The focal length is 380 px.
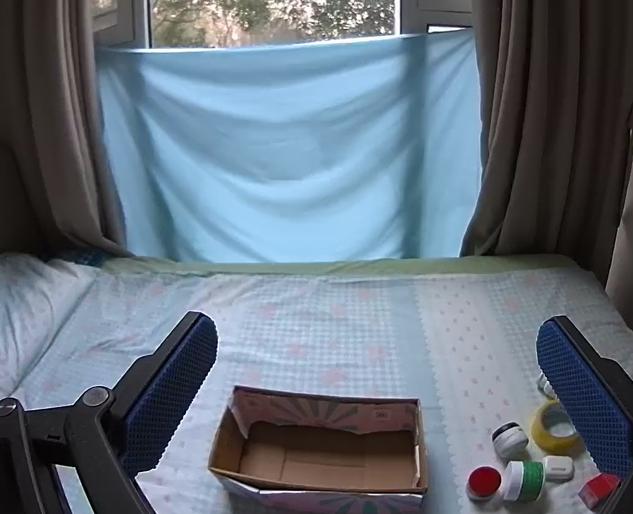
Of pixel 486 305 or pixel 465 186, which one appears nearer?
pixel 486 305

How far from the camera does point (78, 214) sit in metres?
1.08

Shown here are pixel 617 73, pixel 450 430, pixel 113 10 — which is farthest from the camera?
pixel 113 10

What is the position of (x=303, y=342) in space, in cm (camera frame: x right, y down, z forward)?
(-3.3, 19.3, 85.0)

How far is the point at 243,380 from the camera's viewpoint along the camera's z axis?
76.6 centimetres

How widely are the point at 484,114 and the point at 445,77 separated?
0.19 meters

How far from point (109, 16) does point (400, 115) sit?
3.543ft

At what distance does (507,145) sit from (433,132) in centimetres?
27.6

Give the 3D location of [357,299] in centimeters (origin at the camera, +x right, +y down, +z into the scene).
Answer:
(10.1, 10.6, 95.2)

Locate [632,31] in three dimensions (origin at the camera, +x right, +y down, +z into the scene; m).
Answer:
(0.821, -0.583, 0.607)

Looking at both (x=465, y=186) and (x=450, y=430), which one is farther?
(x=465, y=186)

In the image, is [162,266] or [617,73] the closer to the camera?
[617,73]

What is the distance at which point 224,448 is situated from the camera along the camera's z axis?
21.82 inches

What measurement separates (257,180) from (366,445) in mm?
884

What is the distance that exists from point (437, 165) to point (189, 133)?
0.82m

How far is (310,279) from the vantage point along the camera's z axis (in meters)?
1.04

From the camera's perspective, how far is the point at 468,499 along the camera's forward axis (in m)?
0.49

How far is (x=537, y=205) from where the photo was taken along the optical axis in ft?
3.11

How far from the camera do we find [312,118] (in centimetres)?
110.1

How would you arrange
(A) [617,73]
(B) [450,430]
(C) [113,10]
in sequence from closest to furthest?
(B) [450,430], (A) [617,73], (C) [113,10]

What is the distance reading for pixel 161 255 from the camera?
1.47m

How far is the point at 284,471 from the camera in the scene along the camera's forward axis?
0.58 metres

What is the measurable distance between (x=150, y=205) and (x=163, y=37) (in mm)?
613
